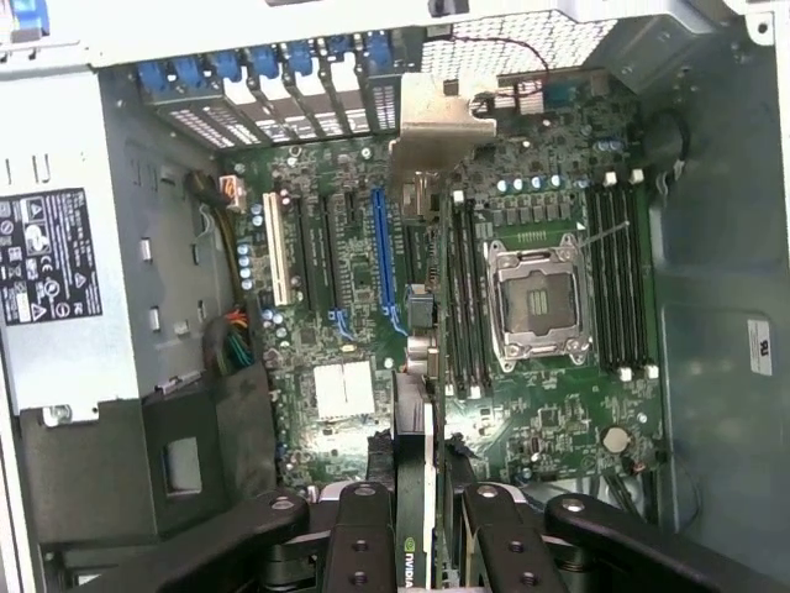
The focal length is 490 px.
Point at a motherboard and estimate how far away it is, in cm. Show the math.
Position in the image: (536, 256)
Edges: (251, 314), (651, 267)
Apparent size = √((651 - 251)² + (314 - 267)²) = 403 px
Real size ≈ 31.2 cm
Distance = focal length · real size / apparent size = 490 · 31.2 / 403 = 37.9 cm
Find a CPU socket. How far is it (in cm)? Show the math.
Position in the image: (536, 284)
Edges: (533, 249), (544, 356)
Apparent size = √((544 - 533)² + (356 - 249)²) = 108 px
Real size ≈ 8.3 cm
Distance = focal length · real size / apparent size = 490 · 8.3 / 108 = 37.7 cm
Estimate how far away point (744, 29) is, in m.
0.228
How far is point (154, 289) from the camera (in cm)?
26.9
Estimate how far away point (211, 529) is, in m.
0.091
